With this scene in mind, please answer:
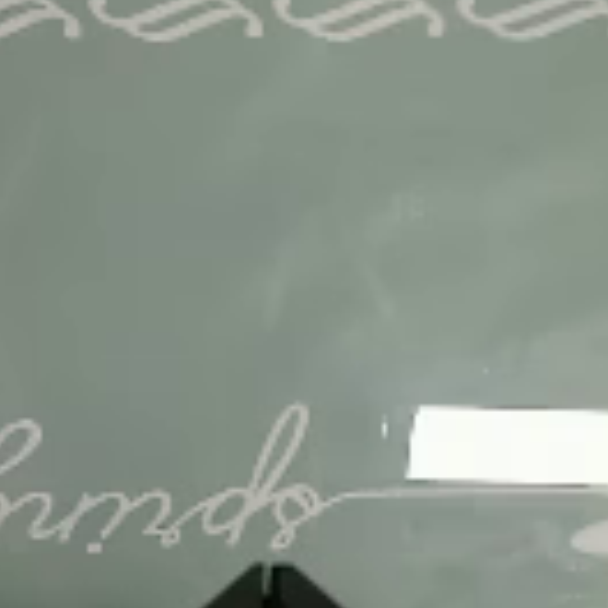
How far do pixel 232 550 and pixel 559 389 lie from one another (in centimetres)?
10.0

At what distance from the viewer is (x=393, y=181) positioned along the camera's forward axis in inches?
9.70

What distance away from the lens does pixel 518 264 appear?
25.9 cm

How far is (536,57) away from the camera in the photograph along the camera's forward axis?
0.772 ft

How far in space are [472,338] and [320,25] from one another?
0.087 metres

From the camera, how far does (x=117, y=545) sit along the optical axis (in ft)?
0.955

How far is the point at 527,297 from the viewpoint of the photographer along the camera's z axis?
10.39 inches

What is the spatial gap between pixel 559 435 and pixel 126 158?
0.134 meters

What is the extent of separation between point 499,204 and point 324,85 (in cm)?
5.1

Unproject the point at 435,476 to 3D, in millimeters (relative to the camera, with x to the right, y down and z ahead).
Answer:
(36, 47, 286)

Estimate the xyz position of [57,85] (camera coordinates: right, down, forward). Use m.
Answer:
(-0.053, -0.047, 0.231)

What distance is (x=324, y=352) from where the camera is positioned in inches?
10.49

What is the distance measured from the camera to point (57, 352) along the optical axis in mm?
261

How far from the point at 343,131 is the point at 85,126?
0.057 metres

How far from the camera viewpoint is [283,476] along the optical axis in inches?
11.16

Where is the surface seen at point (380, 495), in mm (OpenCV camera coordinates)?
(21, 53, 288)

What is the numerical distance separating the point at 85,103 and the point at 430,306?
0.312 feet

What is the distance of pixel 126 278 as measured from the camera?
9.96 inches
